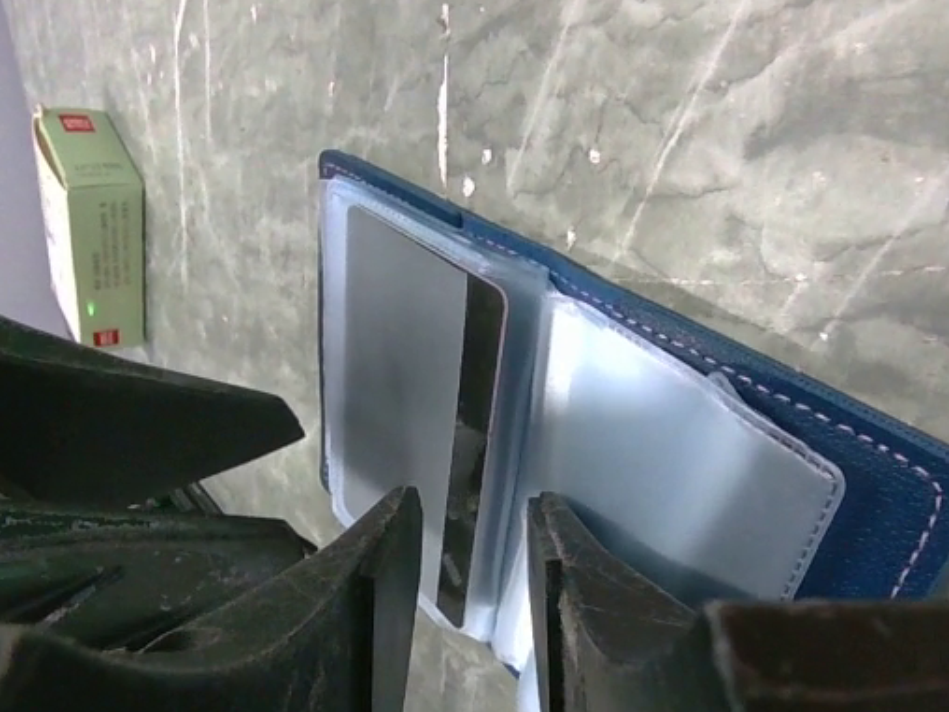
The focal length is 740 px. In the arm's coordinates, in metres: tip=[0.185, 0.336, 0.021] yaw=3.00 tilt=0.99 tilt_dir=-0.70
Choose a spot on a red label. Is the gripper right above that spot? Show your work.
Red label: pixel (71, 122)
Going straight down, the gripper lands at: (497, 496)
Error right in the image ≈ -0.303 m
Error up in the image ≈ 0.061 m
Image right, in the arm's axes = (cos(yaw), sin(yaw)) = (cos(3.00), sin(3.00)) = (-0.990, 0.141)
Image up, in the arm's axes = (-sin(yaw), cos(yaw)) = (-0.141, -0.990)
Move = error right · image right + error up · image up = -0.303 · (-0.990, 0.141) + 0.061 · (-0.141, -0.990) = (0.291, -0.103) m
Target = tip + move = (0.185, 0.336) + (0.291, -0.103) = (0.476, 0.233) m
Length of the move = √(0.291² + (-0.103)²) = 0.309 m
Lined up (within 0.02 m)? 0.309 ≥ 0.02, so no
